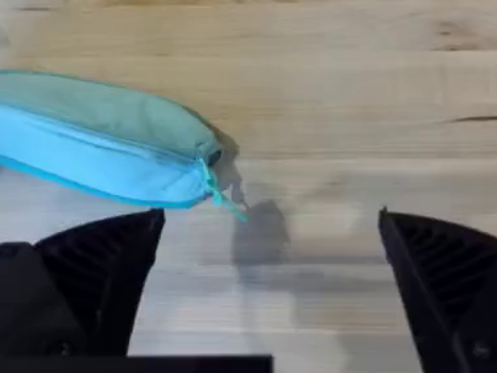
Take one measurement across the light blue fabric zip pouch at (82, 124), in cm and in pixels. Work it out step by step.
True span ≈ 8.4 cm
Opposite edges: (69, 184), (93, 82)
Span in the image = √((93 - 69)² + (184 - 82)²) = 105 px
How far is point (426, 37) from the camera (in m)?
0.410
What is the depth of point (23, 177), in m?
0.423
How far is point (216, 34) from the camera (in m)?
0.422
